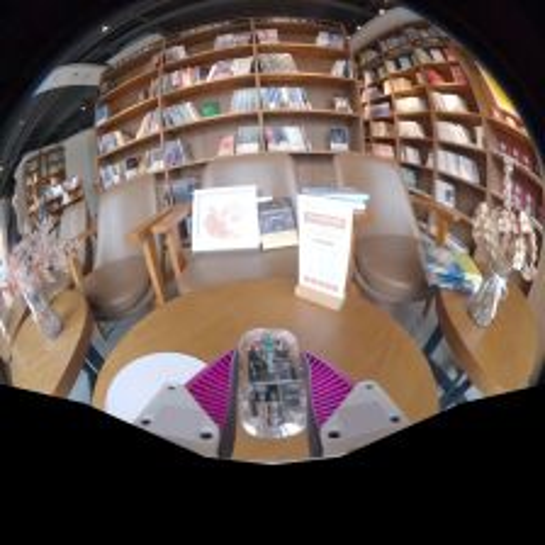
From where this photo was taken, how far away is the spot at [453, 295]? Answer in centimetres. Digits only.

41

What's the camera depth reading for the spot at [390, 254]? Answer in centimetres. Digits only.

81

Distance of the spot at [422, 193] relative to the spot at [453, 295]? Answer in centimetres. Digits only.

252

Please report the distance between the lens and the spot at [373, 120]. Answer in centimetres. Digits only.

260

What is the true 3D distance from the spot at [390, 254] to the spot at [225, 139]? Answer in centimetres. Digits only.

177

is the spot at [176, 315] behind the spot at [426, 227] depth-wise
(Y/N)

N

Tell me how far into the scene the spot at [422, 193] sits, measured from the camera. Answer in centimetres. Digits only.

213

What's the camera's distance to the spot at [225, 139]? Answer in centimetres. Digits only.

172

